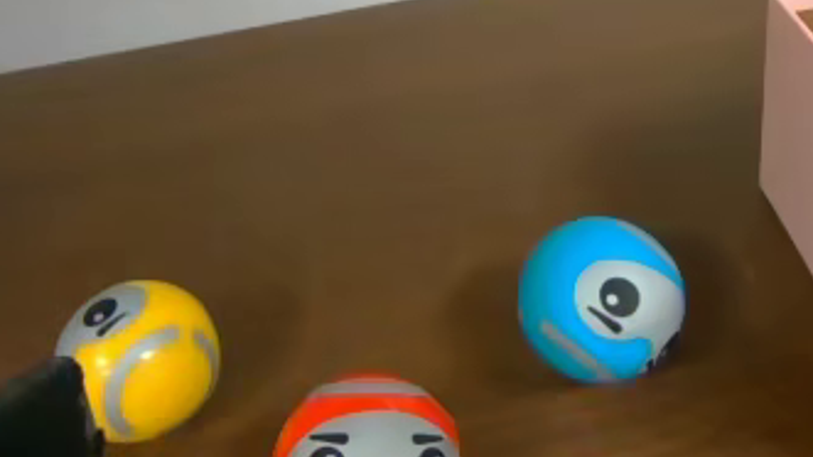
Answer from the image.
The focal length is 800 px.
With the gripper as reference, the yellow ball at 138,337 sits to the left.
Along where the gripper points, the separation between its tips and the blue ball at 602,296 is fourteen centimetres.
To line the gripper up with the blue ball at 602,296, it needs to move four centimetres right.
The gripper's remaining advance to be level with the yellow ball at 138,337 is fourteen centimetres.
